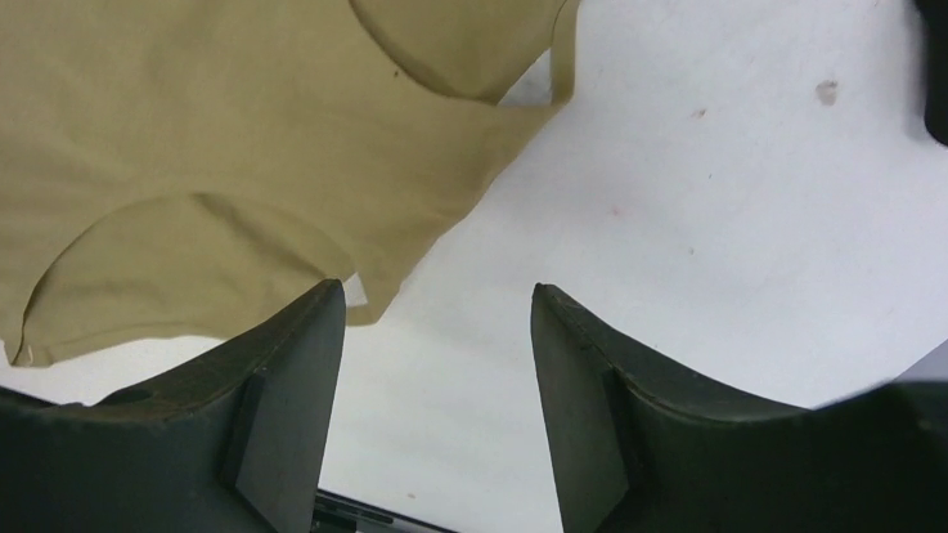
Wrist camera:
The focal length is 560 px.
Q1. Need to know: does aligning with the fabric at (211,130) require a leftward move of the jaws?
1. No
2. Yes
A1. 2

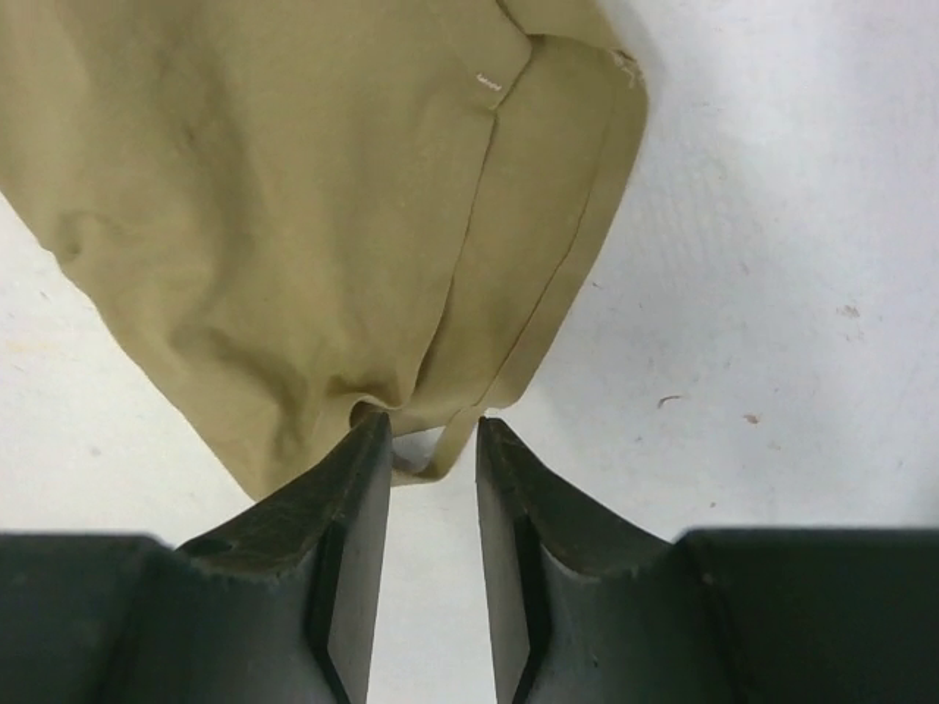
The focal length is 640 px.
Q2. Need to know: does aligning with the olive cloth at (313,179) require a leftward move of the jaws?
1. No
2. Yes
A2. 2

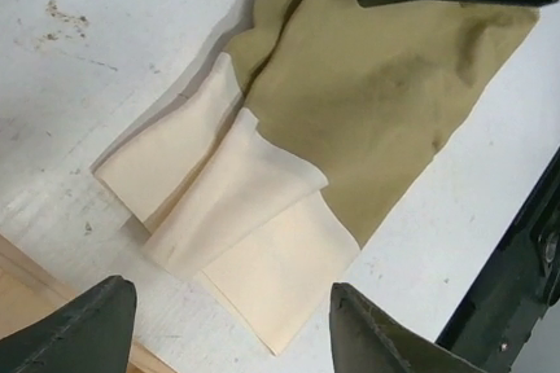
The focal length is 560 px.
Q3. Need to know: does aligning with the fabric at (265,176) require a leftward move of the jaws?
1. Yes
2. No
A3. 2

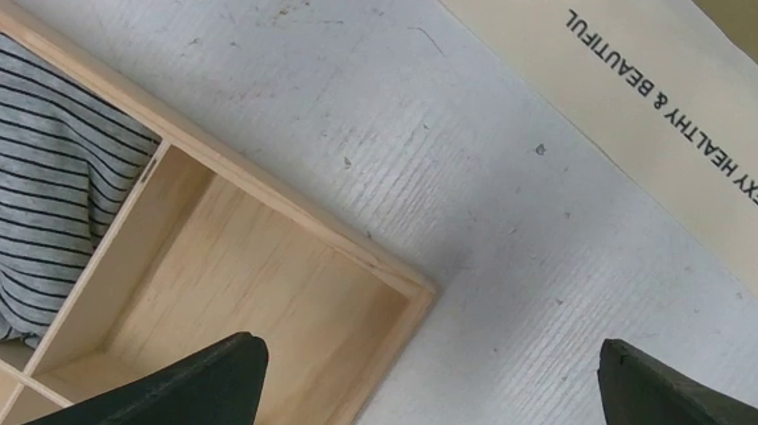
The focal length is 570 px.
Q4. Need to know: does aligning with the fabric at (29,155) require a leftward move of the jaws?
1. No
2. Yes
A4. 2

